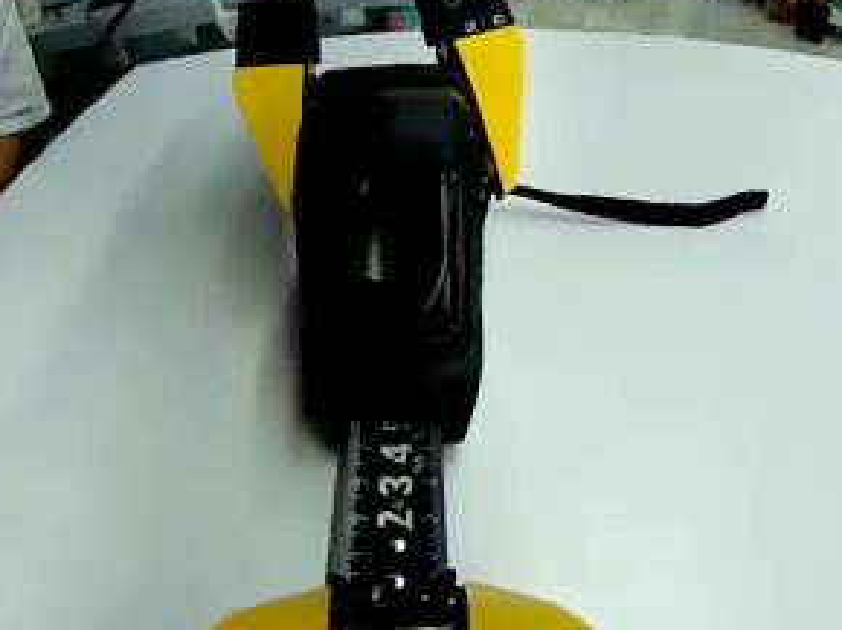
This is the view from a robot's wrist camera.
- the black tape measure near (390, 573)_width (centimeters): 2.5
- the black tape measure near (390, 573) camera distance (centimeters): 12.1
